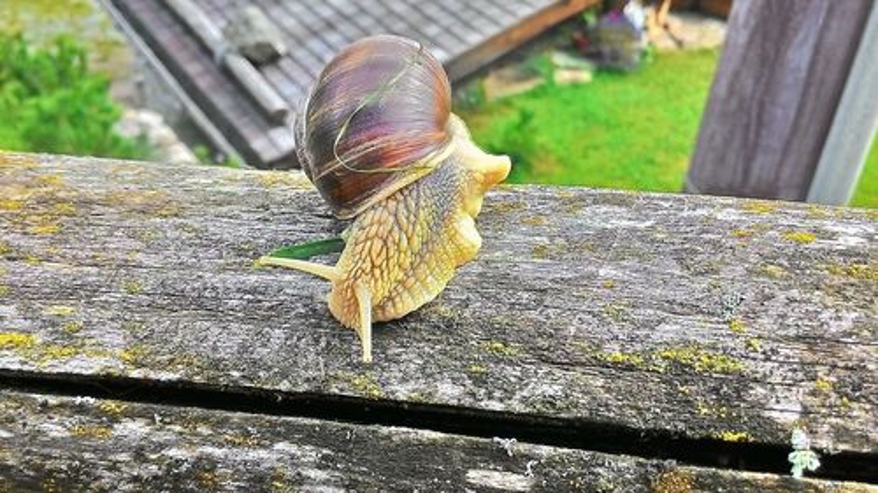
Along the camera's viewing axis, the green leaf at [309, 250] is 30.1 cm out.
